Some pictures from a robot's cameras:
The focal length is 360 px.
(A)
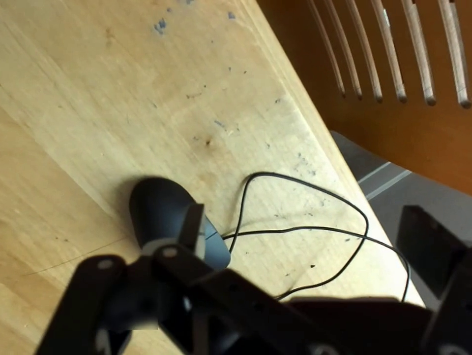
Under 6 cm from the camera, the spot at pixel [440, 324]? Nope
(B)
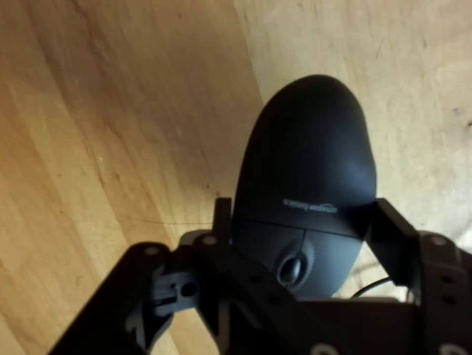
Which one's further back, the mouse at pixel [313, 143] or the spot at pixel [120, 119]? I think the spot at pixel [120, 119].
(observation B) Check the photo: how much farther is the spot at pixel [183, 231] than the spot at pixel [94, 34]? That's about 3.3 cm.
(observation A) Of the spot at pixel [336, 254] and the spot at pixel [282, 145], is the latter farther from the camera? Nope
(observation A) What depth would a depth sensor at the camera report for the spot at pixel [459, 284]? Approximately 9.3 cm.
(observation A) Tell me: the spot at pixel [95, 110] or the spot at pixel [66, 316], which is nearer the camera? The spot at pixel [66, 316] is closer.
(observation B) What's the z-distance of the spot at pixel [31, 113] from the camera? The depth is 21.8 cm.
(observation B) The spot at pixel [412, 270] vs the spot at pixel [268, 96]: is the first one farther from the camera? Nope
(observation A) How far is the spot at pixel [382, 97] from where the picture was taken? Depth: 46.0 cm.
